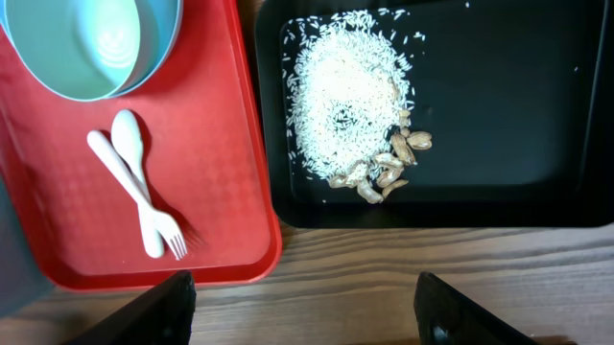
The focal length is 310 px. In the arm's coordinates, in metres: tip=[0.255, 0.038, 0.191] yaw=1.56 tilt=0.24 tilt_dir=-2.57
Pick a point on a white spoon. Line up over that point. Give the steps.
White spoon: pixel (127, 140)
Where the gripper would land: (334, 162)
Offset right in the picture ≈ -0.206 m
Offset up in the picture ≈ 0.016 m
Picture right, in the arm's axes = (cos(yaw), sin(yaw)) = (cos(1.56), sin(1.56)) = (0.011, 1.000)
Picture up, in the arm's axes = (-sin(yaw), cos(yaw)) = (-1.000, 0.011)
Move = offset right * picture right + offset up * picture up = -0.206 * (0.011, 1.000) + 0.016 * (-1.000, 0.011) = (-0.018, -0.206) m
Target = tip + move = (0.255, 0.038) + (-0.018, -0.206) = (0.237, -0.168) m
Distance to move = sqrt((-0.018)^2 + (-0.206)^2) = 0.207 m
Lined up to begin with (within 0.02 m)? 0.207 >= 0.02, so no
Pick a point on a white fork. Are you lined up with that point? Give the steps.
White fork: pixel (167, 226)
Where the gripper would land: (334, 162)
Offset right in the picture ≈ -0.171 m
Offset up in the picture ≈ -0.073 m
Picture right, in the arm's axes = (cos(yaw), sin(yaw)) = (cos(1.56), sin(1.56)) = (0.011, 1.000)
Picture up, in the arm's axes = (-sin(yaw), cos(yaw)) = (-1.000, 0.011)
Move = offset right * picture right + offset up * picture up = -0.171 * (0.011, 1.000) + (-0.073) * (-1.000, 0.011) = (0.071, -0.172) m
Target = tip + move = (0.255, 0.038) + (0.071, -0.172) = (0.326, -0.134) m
Distance to move = sqrt(0.071^2 + (-0.172)^2) = 0.186 m
Lined up (within 0.02 m)? 0.186 >= 0.02, so no
